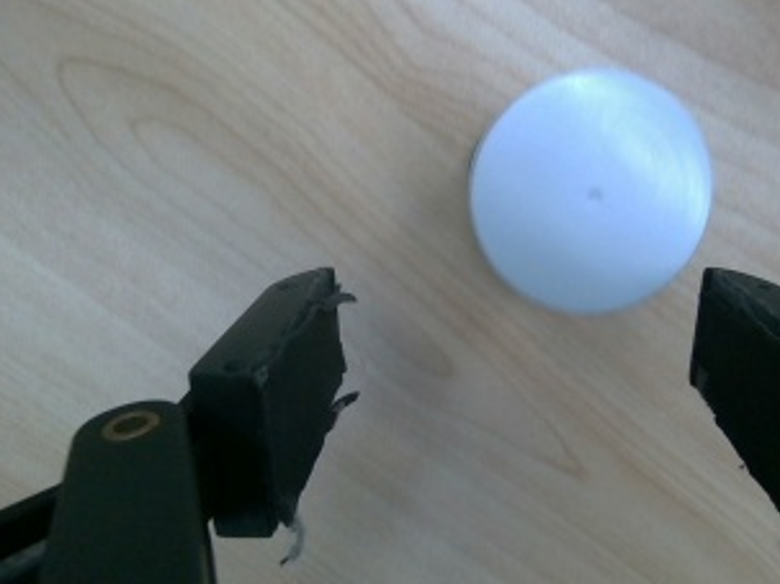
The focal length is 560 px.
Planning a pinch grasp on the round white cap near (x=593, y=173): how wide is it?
3.9 centimetres
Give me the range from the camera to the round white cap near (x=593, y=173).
9.0 centimetres
